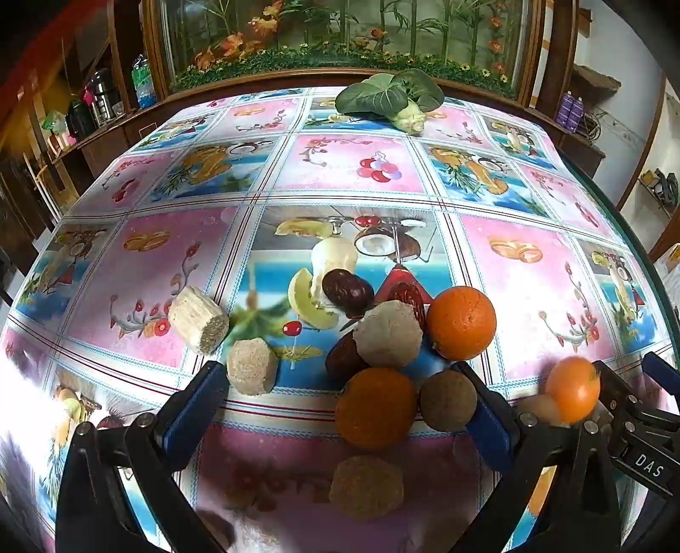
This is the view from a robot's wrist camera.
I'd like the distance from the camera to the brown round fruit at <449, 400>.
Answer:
approximately 7.8 centimetres
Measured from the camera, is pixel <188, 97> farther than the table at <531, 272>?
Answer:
yes
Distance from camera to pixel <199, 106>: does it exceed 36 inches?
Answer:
no
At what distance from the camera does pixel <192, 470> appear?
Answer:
approximately 8.1 centimetres
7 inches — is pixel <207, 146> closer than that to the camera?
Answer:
no
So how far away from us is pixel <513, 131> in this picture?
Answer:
approximately 32.1 centimetres
